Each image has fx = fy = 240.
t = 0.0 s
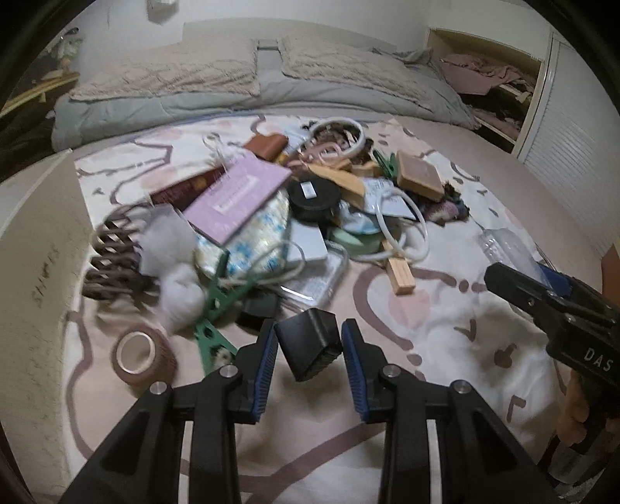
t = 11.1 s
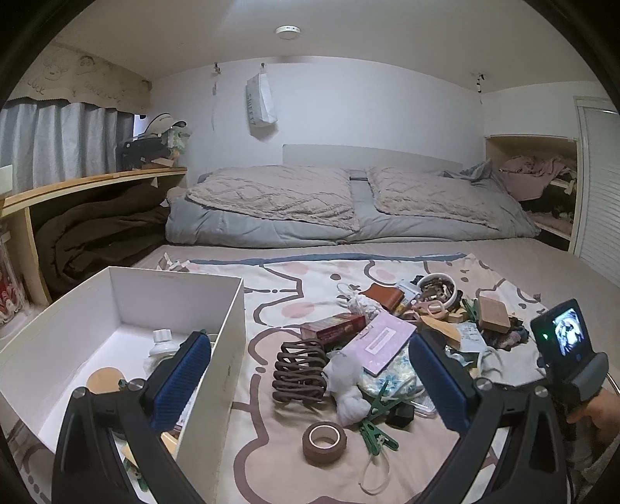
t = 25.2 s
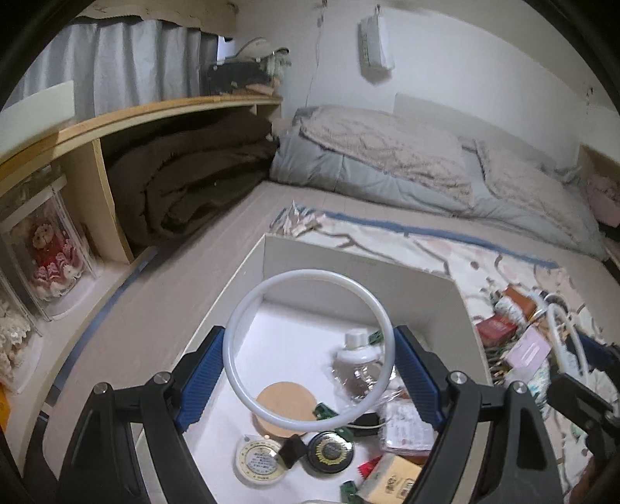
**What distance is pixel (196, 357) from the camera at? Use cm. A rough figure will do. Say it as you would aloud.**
eight centimetres

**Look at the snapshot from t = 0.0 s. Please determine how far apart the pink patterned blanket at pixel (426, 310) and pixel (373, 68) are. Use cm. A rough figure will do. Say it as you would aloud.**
one hundred one centimetres

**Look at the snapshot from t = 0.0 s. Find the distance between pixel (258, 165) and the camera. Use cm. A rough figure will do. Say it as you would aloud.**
twenty-two centimetres

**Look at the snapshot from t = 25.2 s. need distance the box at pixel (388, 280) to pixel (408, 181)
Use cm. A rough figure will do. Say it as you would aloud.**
fifty-nine centimetres

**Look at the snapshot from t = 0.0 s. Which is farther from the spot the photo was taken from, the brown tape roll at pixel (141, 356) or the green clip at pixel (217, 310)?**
the green clip

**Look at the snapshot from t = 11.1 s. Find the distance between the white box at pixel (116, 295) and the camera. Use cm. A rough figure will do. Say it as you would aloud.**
thirty-two centimetres

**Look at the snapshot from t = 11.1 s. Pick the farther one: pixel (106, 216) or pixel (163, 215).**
pixel (163, 215)

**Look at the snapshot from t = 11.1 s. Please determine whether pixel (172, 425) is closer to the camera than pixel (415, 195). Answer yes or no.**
yes

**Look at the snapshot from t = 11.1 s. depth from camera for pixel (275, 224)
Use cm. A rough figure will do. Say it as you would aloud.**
eighty-six centimetres

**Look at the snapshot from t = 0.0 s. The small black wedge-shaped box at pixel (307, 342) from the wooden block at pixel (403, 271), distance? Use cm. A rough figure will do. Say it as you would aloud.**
thirteen centimetres

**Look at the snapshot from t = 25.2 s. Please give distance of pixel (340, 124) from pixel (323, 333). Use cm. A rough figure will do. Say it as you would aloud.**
seventy-four centimetres

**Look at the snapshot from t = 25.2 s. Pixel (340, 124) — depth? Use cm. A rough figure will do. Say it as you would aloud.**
seventy-four centimetres

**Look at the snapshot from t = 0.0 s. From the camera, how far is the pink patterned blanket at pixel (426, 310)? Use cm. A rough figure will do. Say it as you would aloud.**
eighteen centimetres

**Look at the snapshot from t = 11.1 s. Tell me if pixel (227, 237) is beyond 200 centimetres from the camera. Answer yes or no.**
no

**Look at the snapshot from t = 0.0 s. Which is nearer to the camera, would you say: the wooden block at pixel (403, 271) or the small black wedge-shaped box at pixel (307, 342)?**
the small black wedge-shaped box

